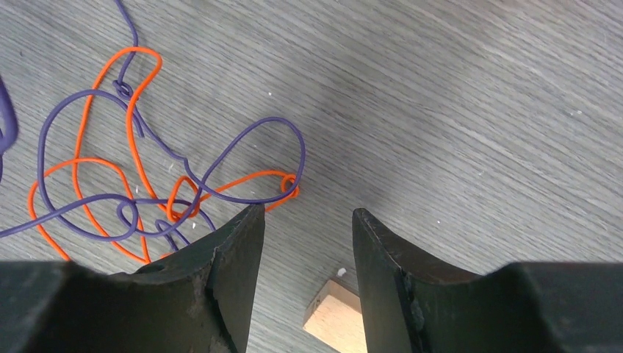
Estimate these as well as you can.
- what sideways move puts the gripper in line with the wooden block located at (333, 319)?
- Right 13 mm.
